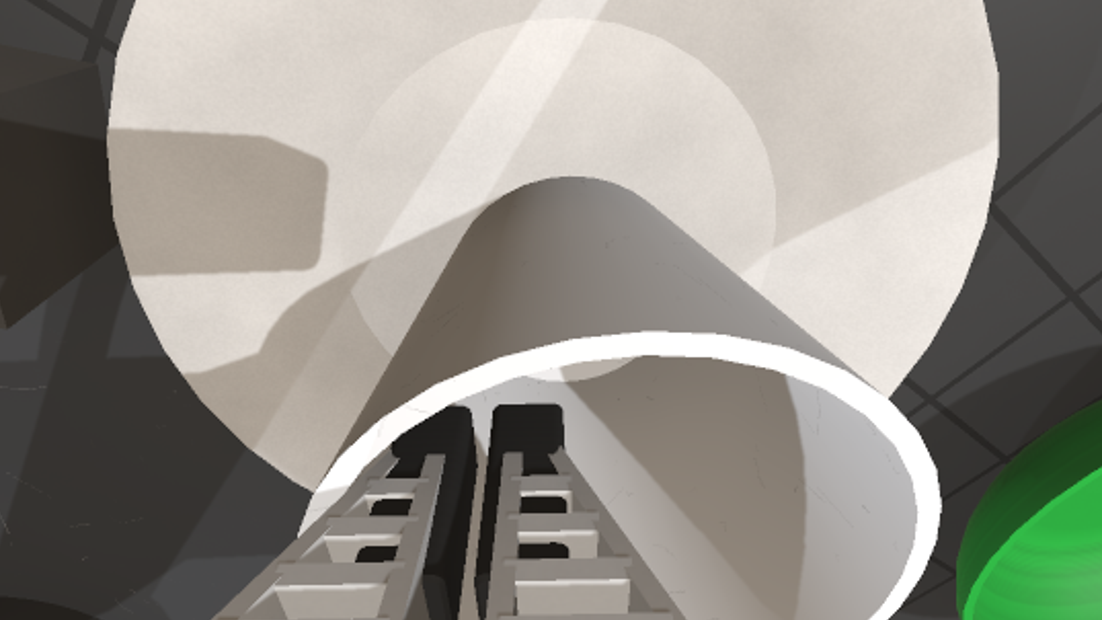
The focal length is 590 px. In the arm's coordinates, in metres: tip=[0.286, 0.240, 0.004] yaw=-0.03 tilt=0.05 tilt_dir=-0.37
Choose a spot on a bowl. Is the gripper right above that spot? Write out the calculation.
Bowl: pixel (1096, 547)
Spot straight below the gripper: (494, 239)
Gap right in the picture ≈ 0.225 m
Gap up in the picture ≈ -0.144 m
Picture right, in the arm's axes = (cos(yaw), sin(yaw)) = (cos(-0.03), sin(-0.03)) = (1.000, -0.030)
Picture up, in the arm's axes = (-sin(yaw), cos(yaw)) = (0.030, 1.000)
Move = gap right · picture right + gap up · picture up = 0.225 · (1.000, -0.030) + (-0.144) · (0.030, 1.000) = (0.221, -0.151) m
Goal = tip + move = (0.286, 0.240) + (0.221, -0.151) = (0.507, 0.089) m
Distance to move = √(0.221² + (-0.151)²) = 0.268 m
Lined up (within 0.02 m)? 0.268 ≥ 0.02, so no
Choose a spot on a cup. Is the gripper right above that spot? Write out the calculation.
Cup: pixel (667, 438)
Spot straight below the gripper: (494, 239)
Gap right in the picture ≈ 0.039 m
Gap up in the picture ≈ -0.042 m
Picture right, in the arm's axes = (cos(yaw), sin(yaw)) = (cos(-0.03), sin(-0.03)) = (1.000, -0.030)
Picture up, in the arm's axes = (-sin(yaw), cos(yaw)) = (0.030, 1.000)
Move = gap right · picture right + gap up · picture up = 0.039 · (1.000, -0.030) + (-0.042) · (0.030, 1.000) = (0.038, -0.043) m
Goal = tip + move = (0.286, 0.240) + (0.038, -0.043) = (0.324, 0.197) m
Distance to move = √(0.038² + (-0.043)²) = 0.057 m
Lined up (within 0.02 m)? 0.057 ≥ 0.02, so no
